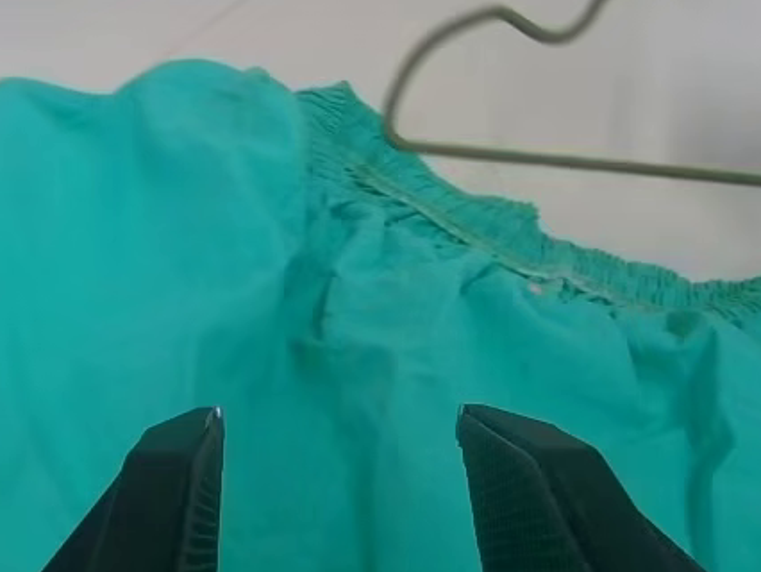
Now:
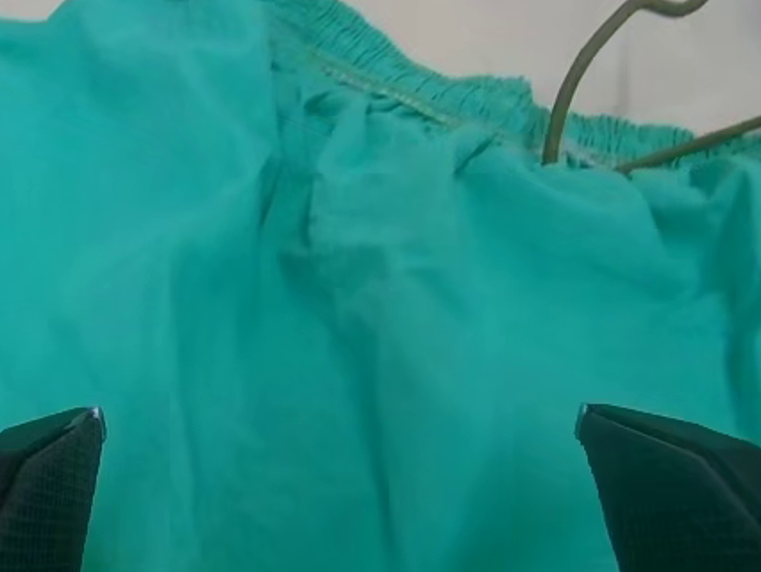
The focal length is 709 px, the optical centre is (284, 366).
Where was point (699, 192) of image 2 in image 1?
[672, 337]
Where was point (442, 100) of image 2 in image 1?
[456, 215]
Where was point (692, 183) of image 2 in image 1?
[667, 327]
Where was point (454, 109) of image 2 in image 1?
[466, 225]
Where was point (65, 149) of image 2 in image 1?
[111, 218]
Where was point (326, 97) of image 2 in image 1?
[350, 205]
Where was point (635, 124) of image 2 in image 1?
[624, 260]
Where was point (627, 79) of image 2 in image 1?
[624, 217]
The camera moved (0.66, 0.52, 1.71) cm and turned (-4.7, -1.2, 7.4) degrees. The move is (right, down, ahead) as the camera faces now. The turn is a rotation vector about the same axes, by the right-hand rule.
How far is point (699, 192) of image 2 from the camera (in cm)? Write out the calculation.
Match in image 1: (672, 337)
Lens distortion: small
Corrected for the turn = (672, 337) rotated by (4.7, 1.2, -7.4) degrees = (684, 226)
Disparity in y = 226 − 192 = 34 px
Pixels from centre = 226 − 366 = -140 px
Depth = (focal length × move down − pixels from centre × move ahead) ÷ disparity = (709 × 0.52 − (-140) × 1.71) ÷ 34 = (368.68 − (-239.4)) ÷ 34 = 608.08 ÷ 34 = 17.9 cm
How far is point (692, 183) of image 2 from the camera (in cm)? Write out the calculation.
Match in image 1: (667, 327)
Lens distortion: small
Corrected for the turn = (667, 327) rotated by (4.7, 1.2, -7.4) degrees = (678, 216)
Disparity in y = 216 − 183 = 33 px
Pixels from centre = 216 − 366 = -150 px
Depth = (focal length × move down − pixels from centre × move ahead) ÷ disparity = (709 × 0.52 − (-150) × 1.71) ÷ 33 = (368.68 − (-256.5)) ÷ 33 = 625.18 ÷ 33 = 18.9 cm
